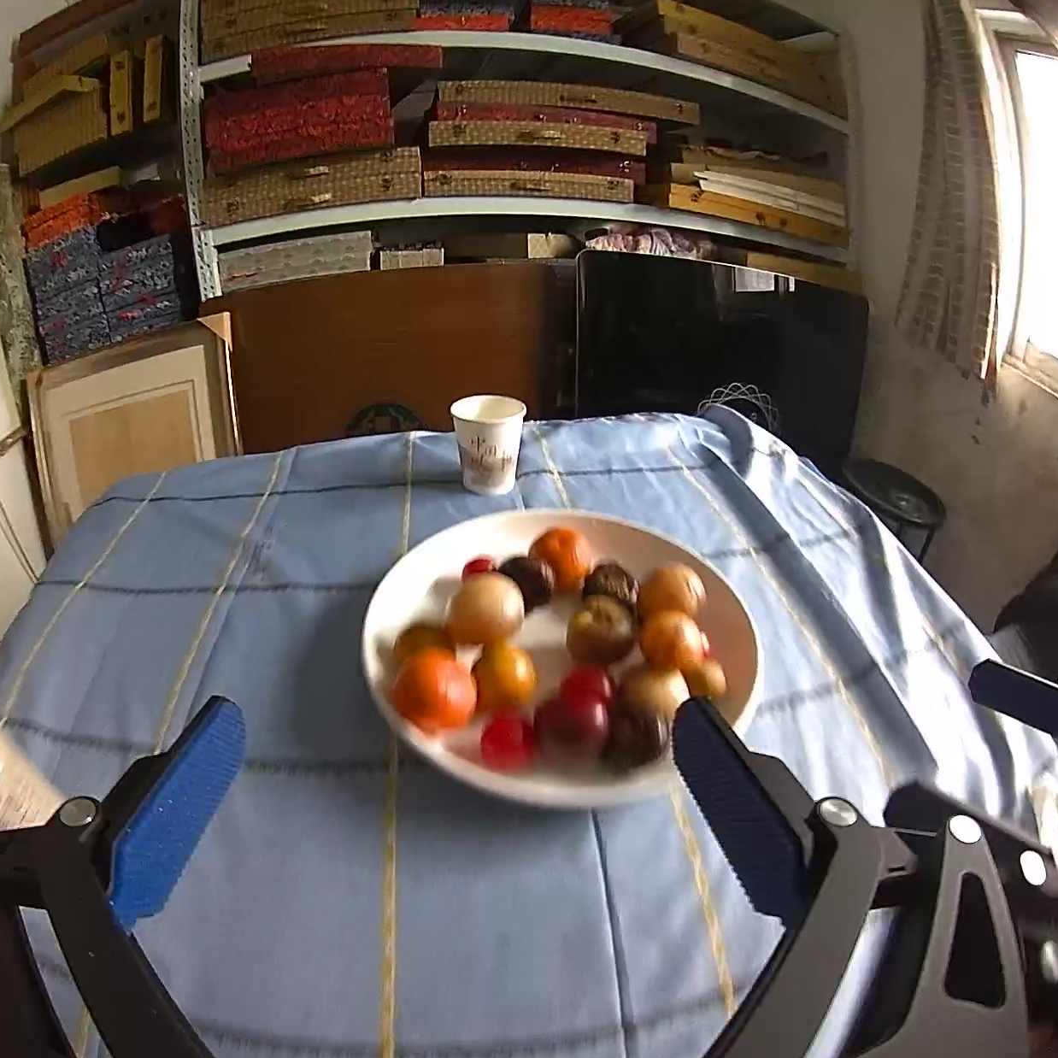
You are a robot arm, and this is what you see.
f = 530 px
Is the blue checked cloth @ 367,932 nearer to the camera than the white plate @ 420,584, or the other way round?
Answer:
The blue checked cloth.
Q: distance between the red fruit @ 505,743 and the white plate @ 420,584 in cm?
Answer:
Approx. 14.9 centimetres.
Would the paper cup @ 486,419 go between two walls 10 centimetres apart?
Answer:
Yes.
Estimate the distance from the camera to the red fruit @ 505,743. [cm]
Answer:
Approx. 26.0 centimetres.
